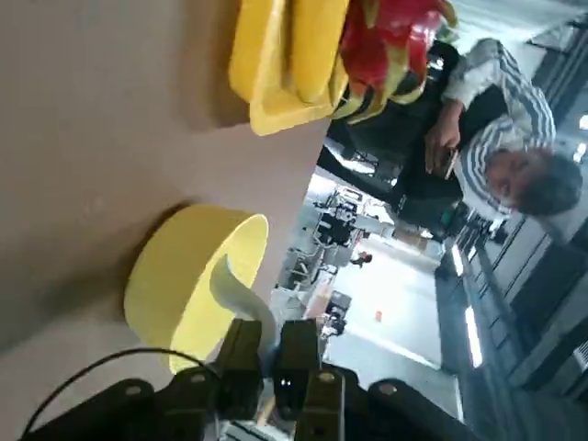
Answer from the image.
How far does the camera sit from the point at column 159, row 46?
0.16 m or so.
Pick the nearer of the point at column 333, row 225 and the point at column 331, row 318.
The point at column 331, row 318 is nearer.
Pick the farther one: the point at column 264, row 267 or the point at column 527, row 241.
The point at column 527, row 241 is further away.
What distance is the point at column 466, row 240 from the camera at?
Estimated at 6.39 m.
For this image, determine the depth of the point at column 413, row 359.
5.69 m from the camera.
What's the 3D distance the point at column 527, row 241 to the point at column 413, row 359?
My estimate is 2.59 m.
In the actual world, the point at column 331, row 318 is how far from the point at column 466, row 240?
That's roughly 4.65 m.
